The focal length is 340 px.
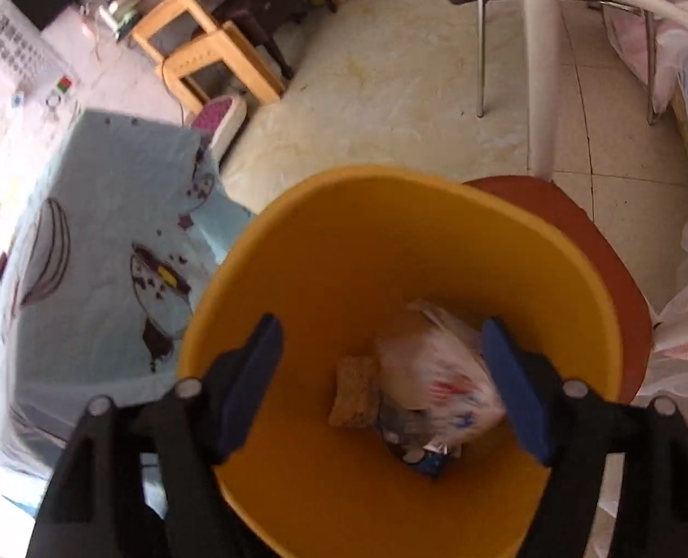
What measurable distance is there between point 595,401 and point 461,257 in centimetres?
15.4

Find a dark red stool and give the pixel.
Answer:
(613,255)

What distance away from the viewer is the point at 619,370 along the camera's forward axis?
0.094 metres

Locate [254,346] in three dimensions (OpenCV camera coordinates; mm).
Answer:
(-26, 20, 95)

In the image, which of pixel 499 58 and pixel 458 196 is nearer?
pixel 458 196

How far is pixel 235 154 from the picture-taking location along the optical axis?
54.49 inches

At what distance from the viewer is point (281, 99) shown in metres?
1.393

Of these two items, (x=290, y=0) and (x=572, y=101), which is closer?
(x=572, y=101)

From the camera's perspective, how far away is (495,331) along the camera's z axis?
0.100m

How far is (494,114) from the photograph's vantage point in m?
0.874

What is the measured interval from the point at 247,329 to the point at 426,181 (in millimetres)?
149

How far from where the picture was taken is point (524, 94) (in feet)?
2.771

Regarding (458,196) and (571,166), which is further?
(571,166)

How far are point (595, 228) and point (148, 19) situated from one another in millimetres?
1762

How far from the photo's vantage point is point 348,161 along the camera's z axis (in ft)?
3.480

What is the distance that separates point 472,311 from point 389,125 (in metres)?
0.931

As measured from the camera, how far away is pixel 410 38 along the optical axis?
1.180 meters

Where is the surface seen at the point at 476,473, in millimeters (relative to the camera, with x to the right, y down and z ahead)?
(104, 169, 236)
